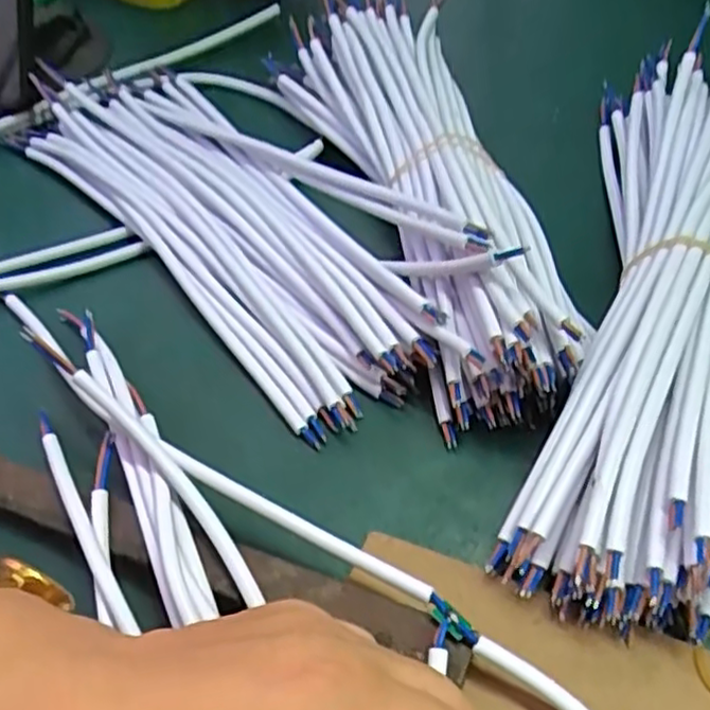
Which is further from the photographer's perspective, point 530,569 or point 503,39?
point 503,39

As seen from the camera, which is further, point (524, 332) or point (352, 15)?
point (352, 15)

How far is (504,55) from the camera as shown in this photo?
956 millimetres

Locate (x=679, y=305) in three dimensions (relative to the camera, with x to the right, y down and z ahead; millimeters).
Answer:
(124, -18, 281)

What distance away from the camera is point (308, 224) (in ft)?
1.21

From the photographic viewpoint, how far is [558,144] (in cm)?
115.8

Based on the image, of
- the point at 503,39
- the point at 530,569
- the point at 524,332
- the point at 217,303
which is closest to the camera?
the point at 530,569

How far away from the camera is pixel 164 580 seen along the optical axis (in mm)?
263

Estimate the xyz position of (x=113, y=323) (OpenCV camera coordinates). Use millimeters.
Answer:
(-122, -15, 374)

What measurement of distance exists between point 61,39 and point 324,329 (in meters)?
0.34

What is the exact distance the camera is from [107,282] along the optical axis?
0.39 m

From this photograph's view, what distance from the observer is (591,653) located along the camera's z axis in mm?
243

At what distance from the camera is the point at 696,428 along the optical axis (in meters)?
0.25

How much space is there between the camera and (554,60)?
1.06 m

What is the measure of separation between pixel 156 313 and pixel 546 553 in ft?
0.74

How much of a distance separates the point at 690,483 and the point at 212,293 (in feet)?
0.77

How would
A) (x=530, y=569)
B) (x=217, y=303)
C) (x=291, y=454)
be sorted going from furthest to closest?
(x=217, y=303)
(x=291, y=454)
(x=530, y=569)

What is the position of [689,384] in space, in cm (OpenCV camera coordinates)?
(12.0, 1.1, 26.2)

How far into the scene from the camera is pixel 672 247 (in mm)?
297

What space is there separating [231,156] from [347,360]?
16.0 centimetres

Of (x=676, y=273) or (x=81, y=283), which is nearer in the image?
(x=676, y=273)

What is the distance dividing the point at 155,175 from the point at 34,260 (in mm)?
80

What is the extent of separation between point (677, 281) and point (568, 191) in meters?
1.05
